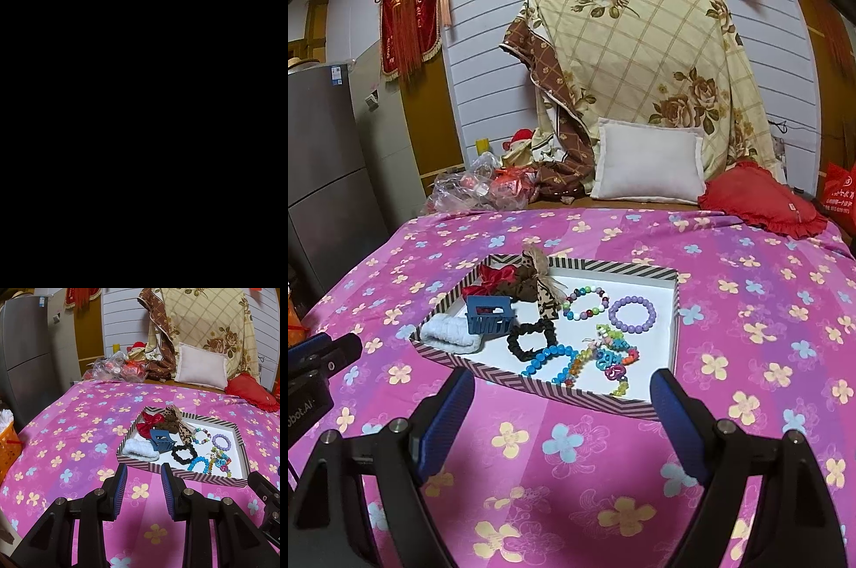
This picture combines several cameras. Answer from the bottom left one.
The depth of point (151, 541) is 170mm.
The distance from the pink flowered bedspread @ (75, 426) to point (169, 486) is 453mm.
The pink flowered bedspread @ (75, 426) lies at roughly 454mm from the camera.
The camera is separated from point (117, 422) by 457mm.
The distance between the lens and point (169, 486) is 85mm.
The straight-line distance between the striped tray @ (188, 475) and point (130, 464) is 135mm.
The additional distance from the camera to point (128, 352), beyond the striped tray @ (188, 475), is 803mm.
